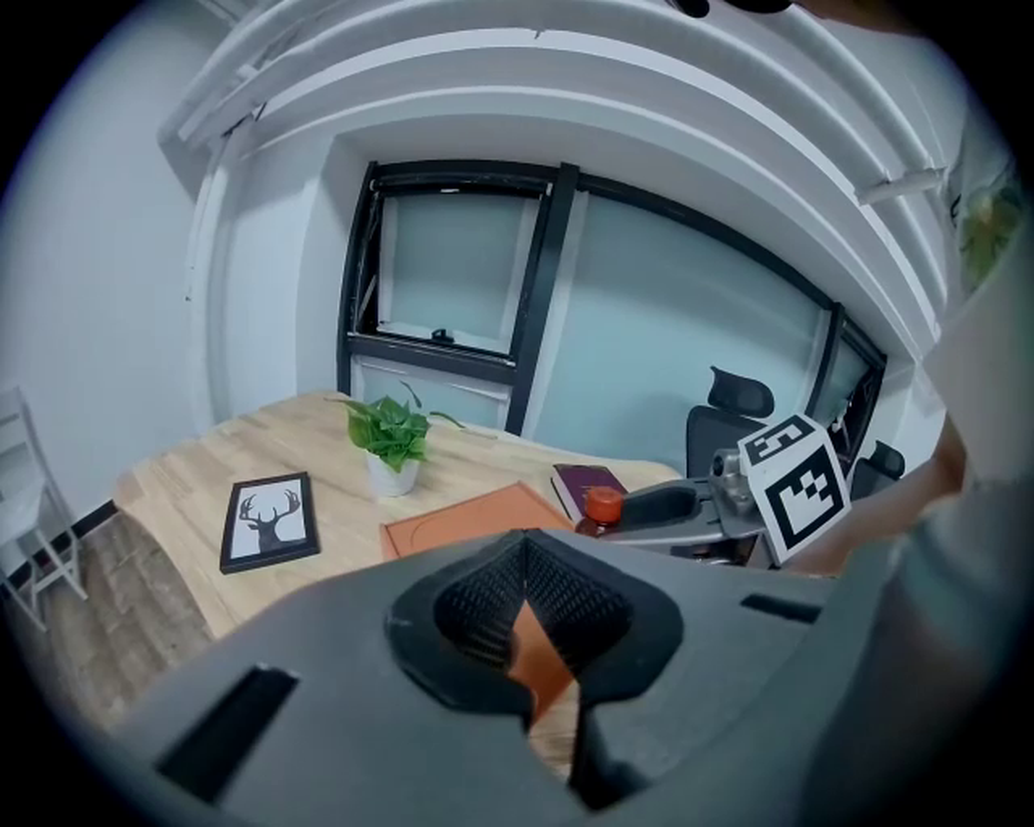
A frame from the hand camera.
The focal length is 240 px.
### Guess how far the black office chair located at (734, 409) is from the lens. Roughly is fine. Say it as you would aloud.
Seventy-seven centimetres.

